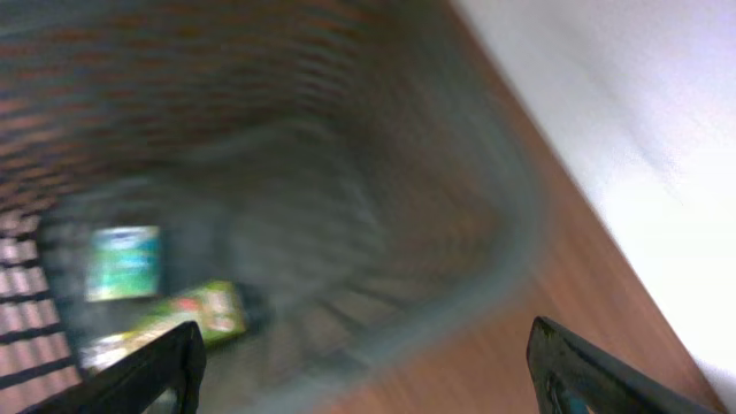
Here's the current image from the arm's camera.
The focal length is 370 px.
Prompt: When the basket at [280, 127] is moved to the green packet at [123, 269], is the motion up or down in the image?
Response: down

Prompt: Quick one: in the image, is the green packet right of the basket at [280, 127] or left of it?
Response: left

